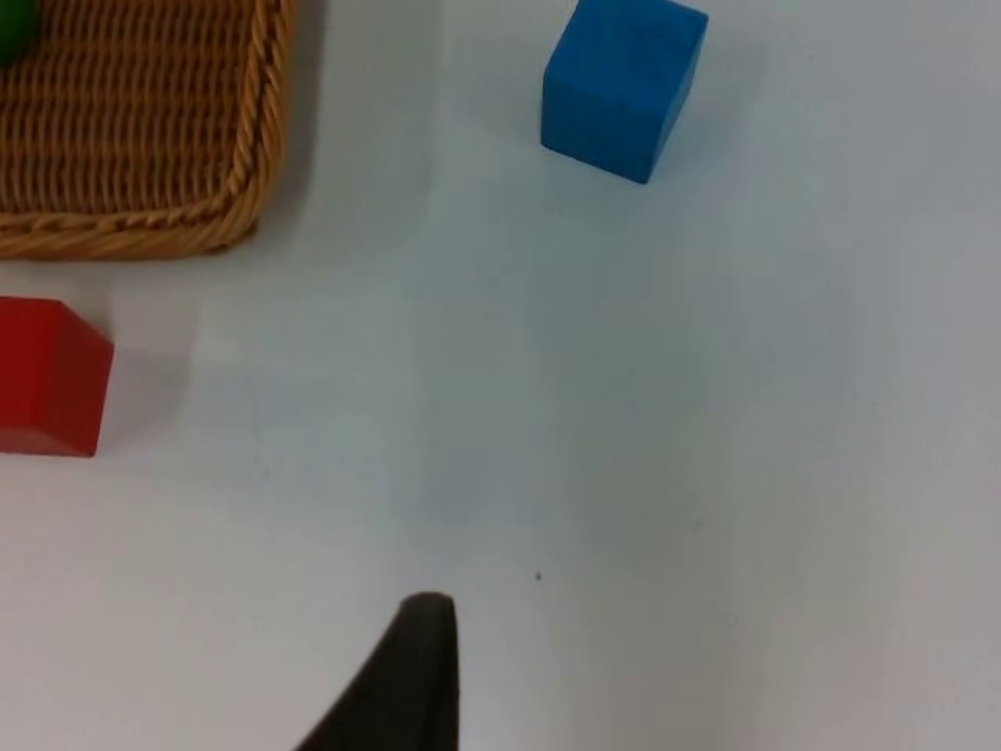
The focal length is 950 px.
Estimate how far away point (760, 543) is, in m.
0.359
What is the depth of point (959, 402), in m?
0.375
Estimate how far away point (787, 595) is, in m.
0.353
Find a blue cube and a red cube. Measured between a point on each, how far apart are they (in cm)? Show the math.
Blue cube: pixel (620, 71), depth: about 36.2 cm
Red cube: pixel (53, 359), depth: about 33.6 cm
Difference across the image: about 22.9 cm
Depth difference = 36.2 - 33.6 = 2.6 cm
Distance = sqrt(difference across the image^2 + depth difference^2) = sqrt(22.9^2 + 2.6^2) = 23.0 cm
